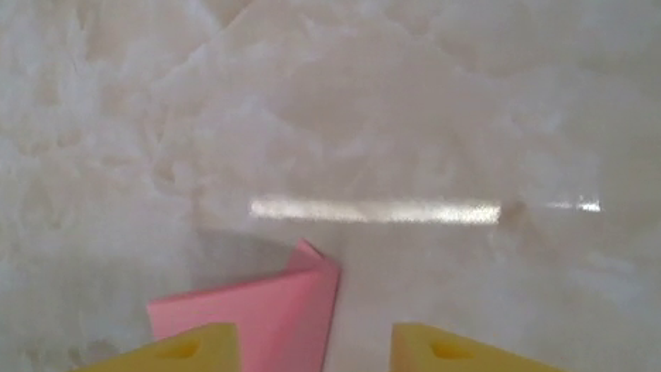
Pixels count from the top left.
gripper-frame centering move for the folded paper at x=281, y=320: 0.5in left, 3.5in down.
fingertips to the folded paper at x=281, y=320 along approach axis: 3.9in.
